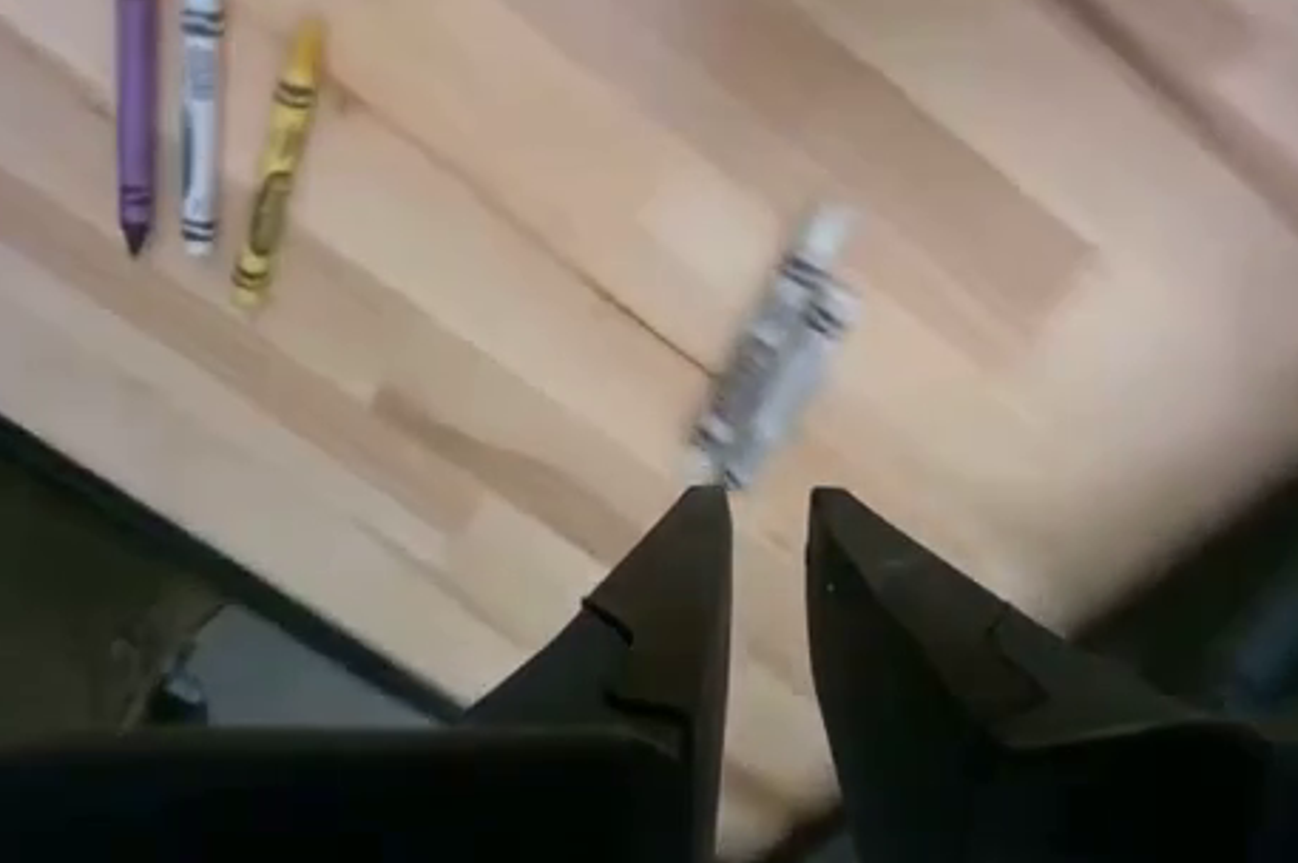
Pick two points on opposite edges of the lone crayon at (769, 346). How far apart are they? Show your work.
Real size ≈ 2.9 cm
Edge pixels: (737, 329), (825, 375)
Size in the image = sqrt((825 - 737)^2 + (375 - 329)^2) = 99 px
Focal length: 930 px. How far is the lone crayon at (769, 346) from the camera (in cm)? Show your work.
Distance from the camera = focal length * real size / size in the image = 930 * 2.9 / 99 = 27.2 cm
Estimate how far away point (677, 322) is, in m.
0.27
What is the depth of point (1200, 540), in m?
0.27
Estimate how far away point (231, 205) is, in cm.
27.1
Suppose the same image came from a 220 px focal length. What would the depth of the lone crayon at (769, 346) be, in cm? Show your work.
Distance from the camera = focal length * real size / size in the image = 220 * 2.9 / 99 = 6.4 cm
